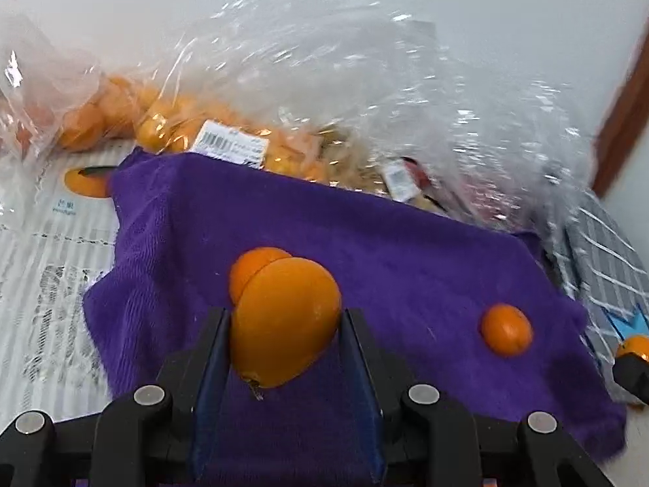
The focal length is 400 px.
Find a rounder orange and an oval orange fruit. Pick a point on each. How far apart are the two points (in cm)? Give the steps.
Rounder orange: at (507, 333), depth ≈ 25.0 cm
Oval orange fruit: at (285, 315), depth ≈ 10.9 cm
Difference across the image ≈ 16.9 cm
Depth difference = 25.0 − 10.9 = 14.1 cm
Straight-line distance = √(difference across the image² + depth difference²) = √(16.9² + 14.1²) = 22.0 cm
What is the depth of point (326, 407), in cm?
19.2
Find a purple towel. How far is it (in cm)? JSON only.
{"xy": [423, 277], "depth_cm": 30.7}
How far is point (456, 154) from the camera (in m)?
0.389
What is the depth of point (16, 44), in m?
0.217
